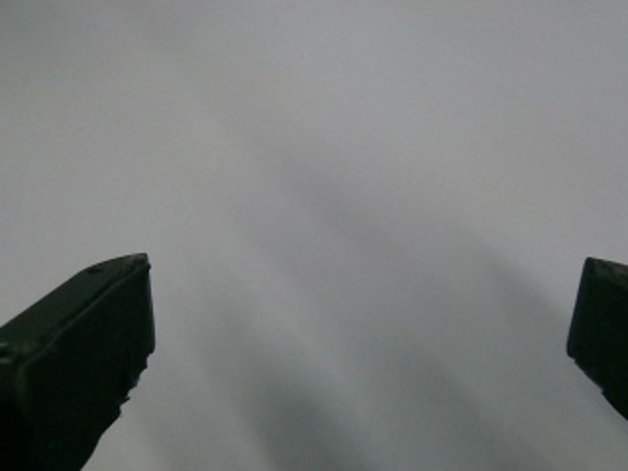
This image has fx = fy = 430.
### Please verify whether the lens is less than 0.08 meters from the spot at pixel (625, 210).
no

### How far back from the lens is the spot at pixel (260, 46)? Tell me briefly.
The camera is 0.208 meters from the spot at pixel (260, 46).

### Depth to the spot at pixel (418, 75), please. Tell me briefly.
It's 0.192 meters away.

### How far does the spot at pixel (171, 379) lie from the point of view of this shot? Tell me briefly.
Depth: 0.126 meters.

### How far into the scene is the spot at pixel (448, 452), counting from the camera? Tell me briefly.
Its depth is about 0.112 meters.

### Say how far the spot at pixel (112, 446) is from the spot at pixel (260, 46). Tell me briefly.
I get 0.178 meters.

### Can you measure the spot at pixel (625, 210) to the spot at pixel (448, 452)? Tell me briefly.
Around 0.106 meters, point to point.

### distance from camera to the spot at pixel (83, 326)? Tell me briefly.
0.066 meters from the camera.

